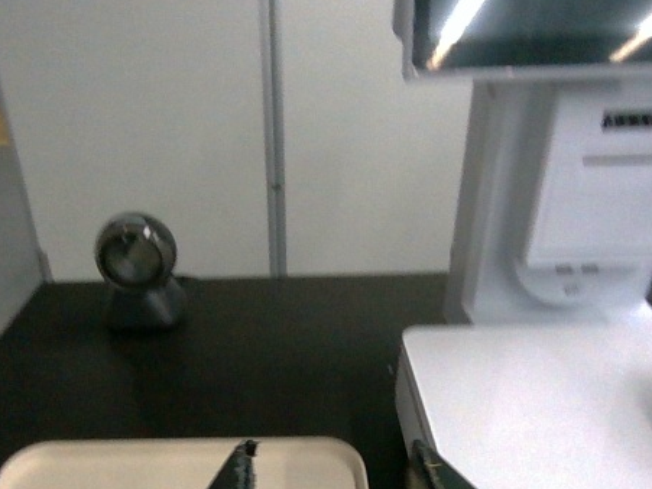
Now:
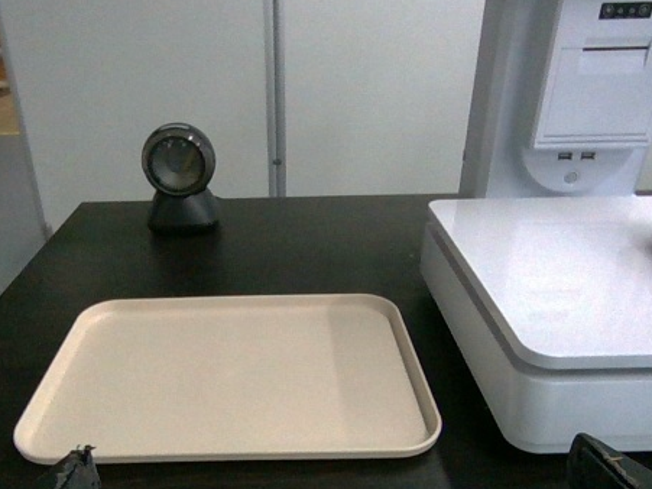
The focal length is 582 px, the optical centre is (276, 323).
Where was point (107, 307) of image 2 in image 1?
[37, 453]
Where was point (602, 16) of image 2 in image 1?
[604, 125]
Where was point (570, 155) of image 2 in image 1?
[569, 268]
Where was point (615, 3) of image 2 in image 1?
[620, 110]
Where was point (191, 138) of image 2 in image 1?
[147, 232]
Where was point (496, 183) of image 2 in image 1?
[486, 290]
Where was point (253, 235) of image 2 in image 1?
[219, 334]
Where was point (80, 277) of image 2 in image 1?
[21, 395]
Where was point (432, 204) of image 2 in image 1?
[408, 338]
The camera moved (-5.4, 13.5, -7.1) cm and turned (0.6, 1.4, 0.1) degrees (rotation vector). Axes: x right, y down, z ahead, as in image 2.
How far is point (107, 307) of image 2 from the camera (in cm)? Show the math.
Match in image 1: (37, 453)
Lens distortion: small
With the camera's turn undone = (37, 453) rotated by (-0.6, -1.4, -0.1) degrees = (20, 461)
Disparity in y = 461 - 307 = 154 px
Pixels from centre = 461 - 323 = 138 px
Depth = (focal length * move down - pixels from centre * move ahead) / disparity = (582 * 13.5 - 138 * (-7.1)) / 154 = (7857 - (-979.8)) / 154 = 8836.8 / 154 = 57.4 cm
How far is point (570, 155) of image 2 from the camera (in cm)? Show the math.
Match in image 1: (569, 268)
Lens distortion: small
With the camera's turn undone = (569, 268) rotated by (-0.6, -1.4, -0.1) degrees = (551, 274)
Disparity in y = 274 - 155 = 119 px
Pixels from centre = 274 - 323 = -49 px
Depth = (focal length * move down - pixels from centre * move ahead) / disparity = (582 * 13.5 - (-49) * (-7.1)) / 119 = (7857 - 347.9) / 119 = 7509.1 / 119 = 63.1 cm
